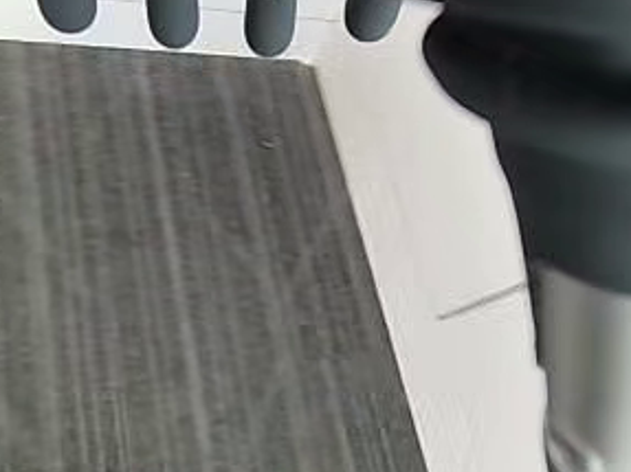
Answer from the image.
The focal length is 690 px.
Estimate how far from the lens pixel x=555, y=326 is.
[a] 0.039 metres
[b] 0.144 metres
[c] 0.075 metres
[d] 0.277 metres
[c]

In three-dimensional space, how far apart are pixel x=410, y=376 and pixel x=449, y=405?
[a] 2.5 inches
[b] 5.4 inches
[a]

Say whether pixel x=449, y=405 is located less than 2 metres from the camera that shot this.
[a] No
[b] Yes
[b]

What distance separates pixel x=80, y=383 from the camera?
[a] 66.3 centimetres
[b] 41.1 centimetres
[a]

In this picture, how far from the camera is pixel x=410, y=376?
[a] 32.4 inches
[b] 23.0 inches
[a]

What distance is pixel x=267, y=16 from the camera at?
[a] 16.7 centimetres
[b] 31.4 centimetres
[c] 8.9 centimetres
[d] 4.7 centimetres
[a]

